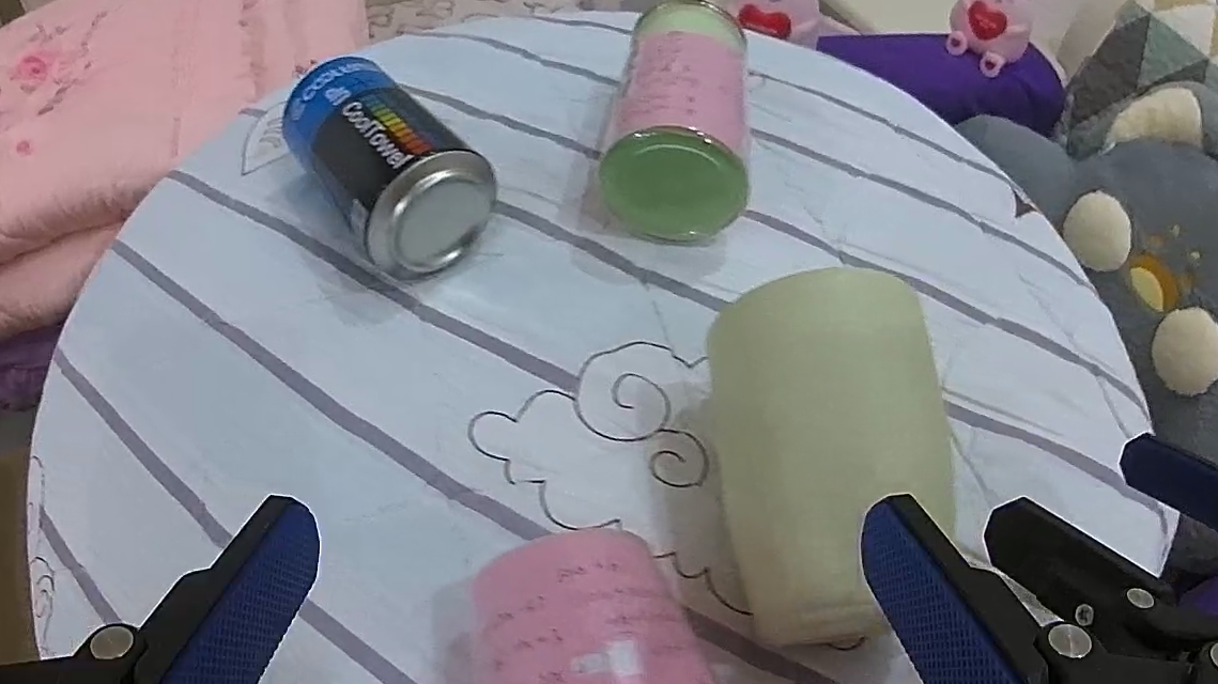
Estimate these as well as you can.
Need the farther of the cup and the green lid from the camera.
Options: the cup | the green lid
the green lid

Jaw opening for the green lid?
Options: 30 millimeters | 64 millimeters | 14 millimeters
64 millimeters

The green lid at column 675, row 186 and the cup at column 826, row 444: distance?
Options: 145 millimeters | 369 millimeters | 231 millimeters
145 millimeters

